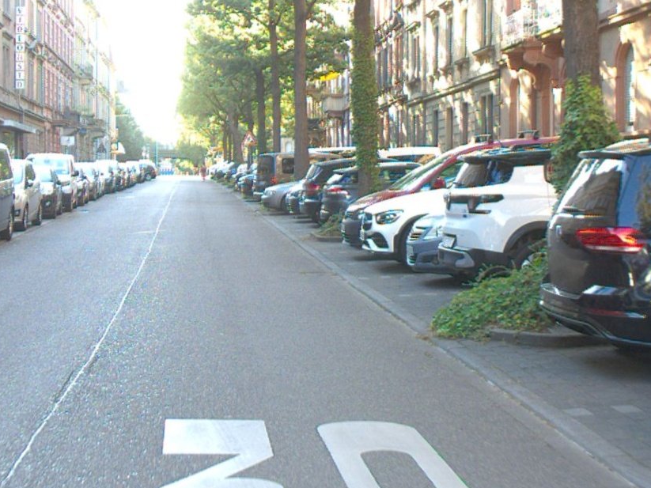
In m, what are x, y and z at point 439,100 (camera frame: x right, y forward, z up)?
(4.86, 54.66, 5.87)

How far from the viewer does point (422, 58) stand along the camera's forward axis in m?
57.8

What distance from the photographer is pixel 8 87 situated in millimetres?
64648

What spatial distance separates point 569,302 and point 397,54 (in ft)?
185

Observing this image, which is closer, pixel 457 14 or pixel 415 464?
pixel 415 464

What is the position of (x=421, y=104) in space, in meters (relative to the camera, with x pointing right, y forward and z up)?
(4.34, 58.05, 6.04)

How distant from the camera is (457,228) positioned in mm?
14113

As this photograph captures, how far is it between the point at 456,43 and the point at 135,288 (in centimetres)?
3676

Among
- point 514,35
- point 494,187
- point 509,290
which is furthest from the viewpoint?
point 514,35

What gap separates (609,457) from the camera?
23.1 ft

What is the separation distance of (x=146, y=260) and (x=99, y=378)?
11819mm

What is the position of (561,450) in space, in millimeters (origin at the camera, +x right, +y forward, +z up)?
(1284, 7159, -1071)

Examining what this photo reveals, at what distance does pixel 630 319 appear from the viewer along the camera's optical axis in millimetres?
9000

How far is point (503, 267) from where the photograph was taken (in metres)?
12.8

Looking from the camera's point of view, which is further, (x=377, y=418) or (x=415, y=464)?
(x=377, y=418)

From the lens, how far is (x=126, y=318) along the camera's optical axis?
12.8 meters

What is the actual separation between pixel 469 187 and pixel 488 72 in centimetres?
3119

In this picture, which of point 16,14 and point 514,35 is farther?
point 16,14

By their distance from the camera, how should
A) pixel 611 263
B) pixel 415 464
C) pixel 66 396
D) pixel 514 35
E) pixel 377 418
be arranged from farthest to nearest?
1. pixel 514 35
2. pixel 611 263
3. pixel 66 396
4. pixel 377 418
5. pixel 415 464

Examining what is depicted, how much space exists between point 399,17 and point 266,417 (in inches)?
2237

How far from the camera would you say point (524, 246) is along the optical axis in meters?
13.7

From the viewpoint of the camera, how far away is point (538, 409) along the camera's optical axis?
8331 millimetres

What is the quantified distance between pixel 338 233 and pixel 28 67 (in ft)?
165
